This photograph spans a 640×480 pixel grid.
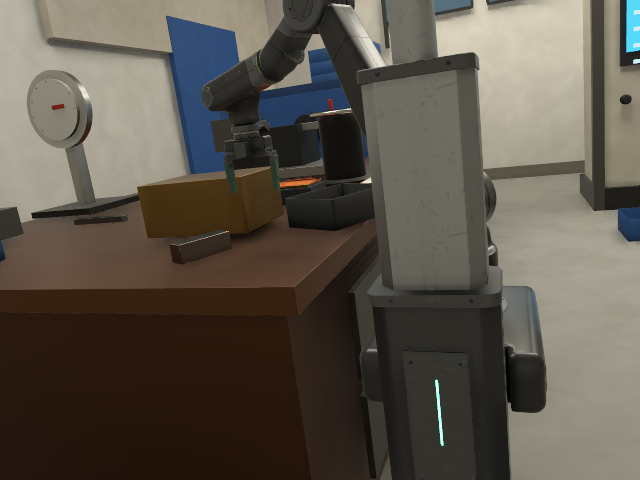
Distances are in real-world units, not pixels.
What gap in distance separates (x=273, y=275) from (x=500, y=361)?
54.9 cm

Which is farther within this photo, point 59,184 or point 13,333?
point 59,184

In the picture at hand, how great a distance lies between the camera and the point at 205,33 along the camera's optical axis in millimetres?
6557

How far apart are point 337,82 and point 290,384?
10.752 feet

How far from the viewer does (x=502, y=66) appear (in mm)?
7507

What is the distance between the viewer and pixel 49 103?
2.41 m

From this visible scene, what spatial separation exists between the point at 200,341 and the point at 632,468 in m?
1.47

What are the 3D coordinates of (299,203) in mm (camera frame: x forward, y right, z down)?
(1488, -59, -106)

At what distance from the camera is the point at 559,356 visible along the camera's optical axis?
95.50 inches

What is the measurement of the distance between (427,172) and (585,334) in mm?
2417

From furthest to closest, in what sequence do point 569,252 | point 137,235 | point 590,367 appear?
point 569,252 → point 590,367 → point 137,235

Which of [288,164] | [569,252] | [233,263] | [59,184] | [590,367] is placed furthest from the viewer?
[59,184]

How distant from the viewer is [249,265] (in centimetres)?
117.7

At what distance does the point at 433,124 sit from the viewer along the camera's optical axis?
0.58 meters

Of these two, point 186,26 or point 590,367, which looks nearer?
point 590,367

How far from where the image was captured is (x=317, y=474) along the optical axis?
46.61 inches

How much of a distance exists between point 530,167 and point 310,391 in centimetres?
742.7

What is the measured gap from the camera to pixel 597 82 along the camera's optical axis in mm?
4846

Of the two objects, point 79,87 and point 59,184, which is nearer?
point 79,87

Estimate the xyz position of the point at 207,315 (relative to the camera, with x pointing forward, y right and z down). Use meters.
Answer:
(1.128, -0.247, 0.166)

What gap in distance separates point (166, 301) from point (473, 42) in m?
7.59

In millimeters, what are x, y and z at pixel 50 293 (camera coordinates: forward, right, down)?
(1202, -631, 125)

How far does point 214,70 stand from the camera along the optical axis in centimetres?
672.2
